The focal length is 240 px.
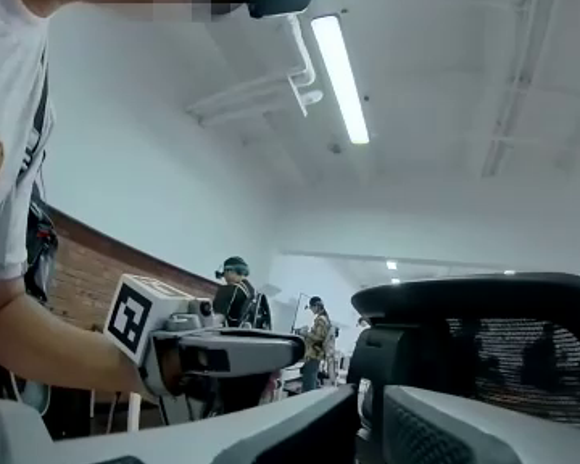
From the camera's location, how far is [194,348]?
0.198 metres

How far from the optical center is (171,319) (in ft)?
0.740

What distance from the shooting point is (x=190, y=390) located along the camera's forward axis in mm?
203

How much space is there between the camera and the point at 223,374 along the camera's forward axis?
188 millimetres

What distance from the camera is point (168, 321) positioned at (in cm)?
22.4

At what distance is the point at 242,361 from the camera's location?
18.8 centimetres

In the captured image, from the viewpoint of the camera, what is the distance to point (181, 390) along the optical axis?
199 millimetres

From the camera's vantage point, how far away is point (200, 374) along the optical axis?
194mm

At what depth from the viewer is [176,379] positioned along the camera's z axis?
0.196 meters
